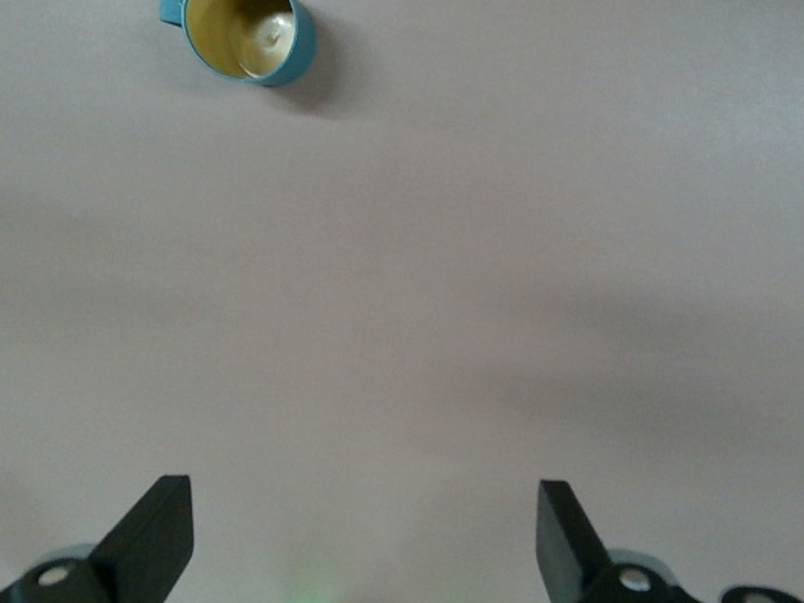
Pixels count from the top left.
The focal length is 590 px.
What's the distance from the claw tips to the handle at pixel <169, 9>?
[a] 8.5 inches [b] 15.8 inches

[b]

